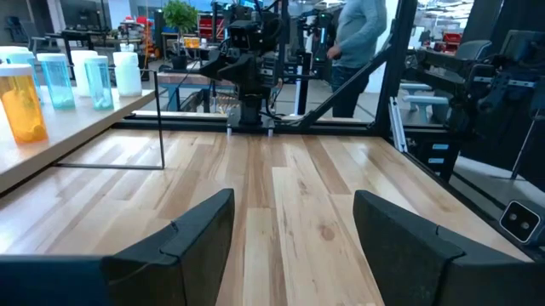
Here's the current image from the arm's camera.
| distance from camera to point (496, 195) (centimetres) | 221.9 |
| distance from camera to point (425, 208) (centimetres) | 43.7 |
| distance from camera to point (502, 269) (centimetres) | 4.7 |
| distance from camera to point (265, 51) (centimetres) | 57.0 |
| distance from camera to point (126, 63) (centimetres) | 39.5 |
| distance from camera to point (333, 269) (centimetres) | 31.3 |
